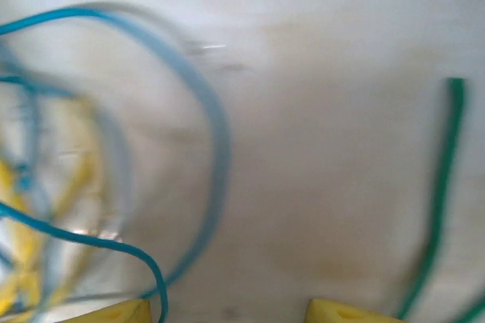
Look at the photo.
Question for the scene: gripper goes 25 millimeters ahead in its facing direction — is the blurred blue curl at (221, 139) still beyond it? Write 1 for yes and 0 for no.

0

